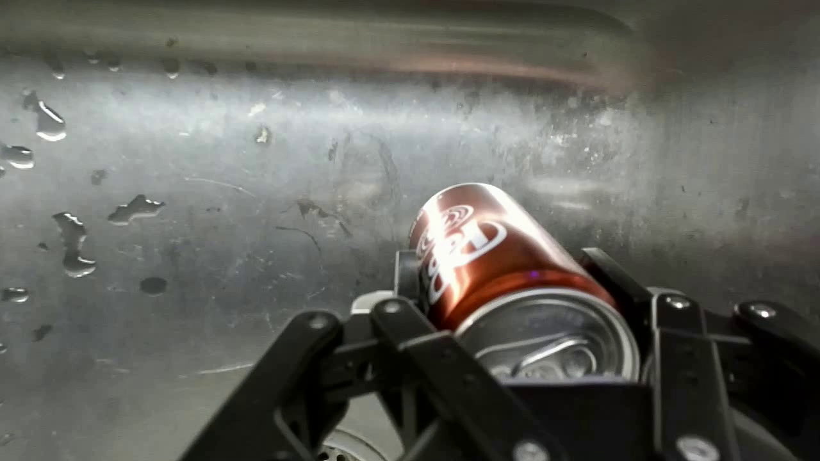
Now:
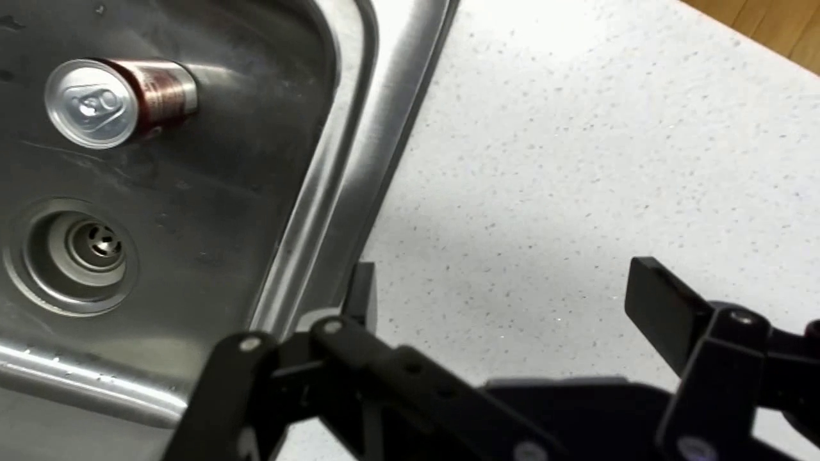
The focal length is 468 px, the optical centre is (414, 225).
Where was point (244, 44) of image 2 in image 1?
[483, 104]
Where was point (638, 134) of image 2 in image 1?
out of view
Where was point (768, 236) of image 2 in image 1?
out of view
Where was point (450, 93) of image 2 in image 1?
out of view
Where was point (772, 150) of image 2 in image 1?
out of view
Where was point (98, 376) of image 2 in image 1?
out of view
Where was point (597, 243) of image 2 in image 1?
out of view
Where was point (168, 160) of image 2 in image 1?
hidden
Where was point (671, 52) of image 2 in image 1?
out of view
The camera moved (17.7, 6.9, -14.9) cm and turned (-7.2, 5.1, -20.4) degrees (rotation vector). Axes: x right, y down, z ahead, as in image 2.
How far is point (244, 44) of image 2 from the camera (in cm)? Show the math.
Same point in image 1: (483, 104)
Lens distortion: small
Without the rotation = (483, 104) rotated by (7.2, -5.1, 20.4) degrees = (493, 68)
Disparity in x = 493 − 244 = 249 px
Pixels from centre = 493 − 414 = 79 px
Depth = (focal length × move right − pixels from centre × move ahead) / disparity = (468 × 17.7 − 79 × (-14.9)) / 249 = (8283.6 − (-1177.1)) / 249 = 9460.7 / 249 = 38.0 cm
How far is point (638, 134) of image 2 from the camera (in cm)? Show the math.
Same point in image 1: out of view, so can't triangulate
Estimated depth ≈ 30.0 cm
